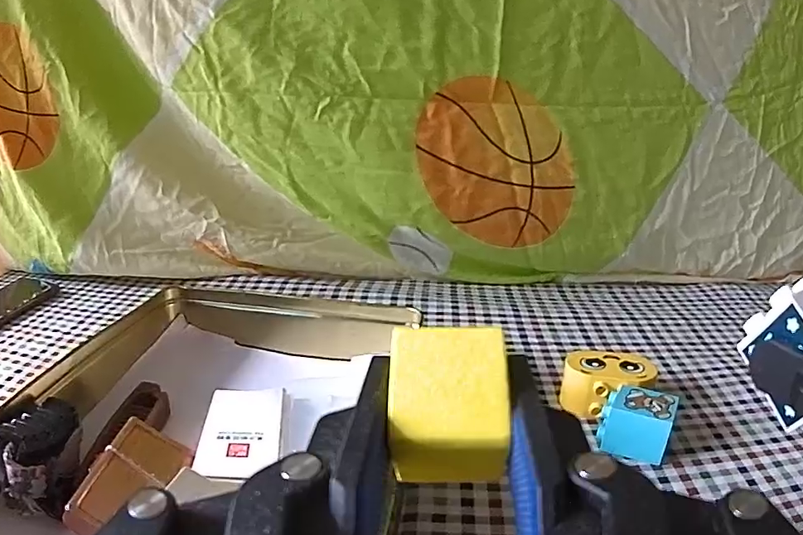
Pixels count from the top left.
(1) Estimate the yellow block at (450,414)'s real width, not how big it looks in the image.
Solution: 2.4cm.
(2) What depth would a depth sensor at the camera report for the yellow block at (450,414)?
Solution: 9.6cm.
